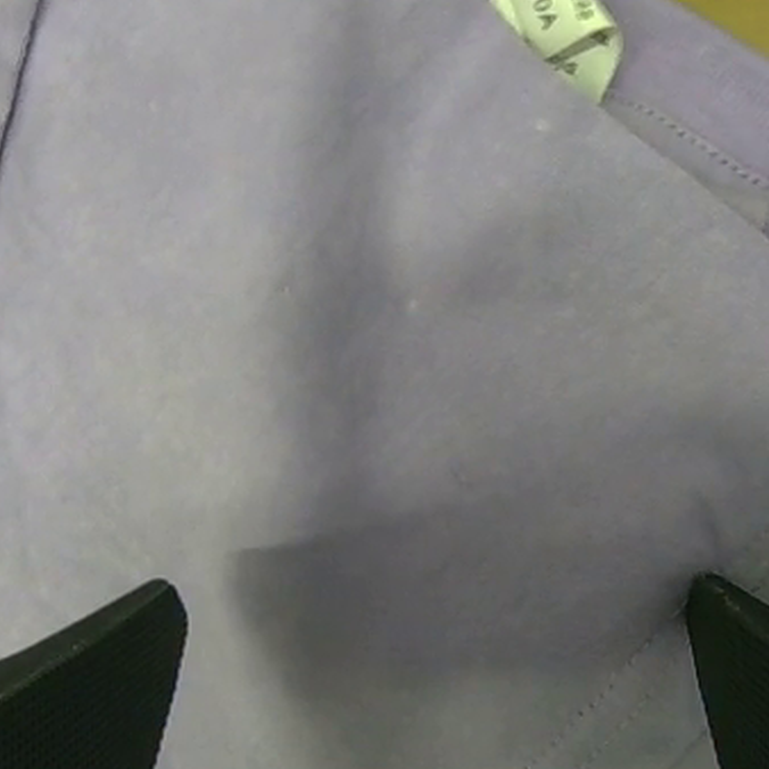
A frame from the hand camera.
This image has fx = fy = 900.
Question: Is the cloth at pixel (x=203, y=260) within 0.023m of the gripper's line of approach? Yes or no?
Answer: no

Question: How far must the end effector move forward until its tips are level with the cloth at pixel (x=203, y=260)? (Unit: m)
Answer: 0.057

